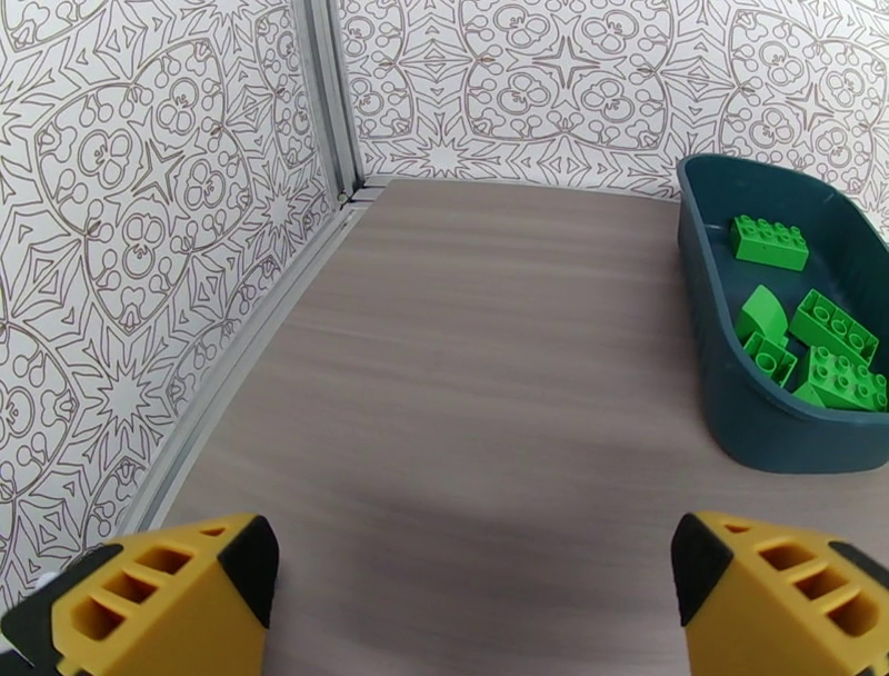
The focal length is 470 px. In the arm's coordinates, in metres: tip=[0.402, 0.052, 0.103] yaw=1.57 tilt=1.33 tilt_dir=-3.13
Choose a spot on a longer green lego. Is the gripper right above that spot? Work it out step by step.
Longer green lego: at (843, 386)
Going straight down, the gripper lands at: (476, 635)
Offset right in the picture ≈ 0.205 m
Offset up in the picture ≈ 0.080 m
Picture right, in the arm's axes = (cos(yaw), sin(yaw)) = (cos(1.57), sin(1.57)) = (0.001, 1.000)
Picture up, in the arm's axes = (-sin(yaw), cos(yaw)) = (-1.000, 0.001)
Move = offset right · picture right + offset up · picture up = 0.205 · (0.001, 1.000) + 0.080 · (-1.000, 0.001) = (-0.080, 0.205) m
New position = tip + move = (0.402, 0.052) + (-0.080, 0.205) = (0.322, 0.257) m
Length of the move = √((-0.080)² + 0.205²) = 0.220 m
Lined up (within 0.02 m)? 0.220 ≥ 0.02, so no
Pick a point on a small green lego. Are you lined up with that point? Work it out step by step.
Small green lego: at (760, 312)
Going straight down, the gripper lands at: (476, 635)
Offset right in the picture ≈ 0.166 m
Offset up in the picture ≈ 0.136 m
Picture right, in the arm's axes = (cos(yaw), sin(yaw)) = (cos(1.57), sin(1.57)) = (0.001, 1.000)
Picture up, in the arm's axes = (-sin(yaw), cos(yaw)) = (-1.000, 0.001)
Move = offset right · picture right + offset up · picture up = 0.166 · (0.001, 1.000) + 0.136 · (-1.000, 0.001) = (-0.136, 0.166) m
New position = tip + move = (0.402, 0.052) + (-0.136, 0.166) = (0.266, 0.218) m
Length of the move = √((-0.136)² + 0.166²) = 0.215 m
Lined up (within 0.02 m)? 0.215 ≥ 0.02, so no
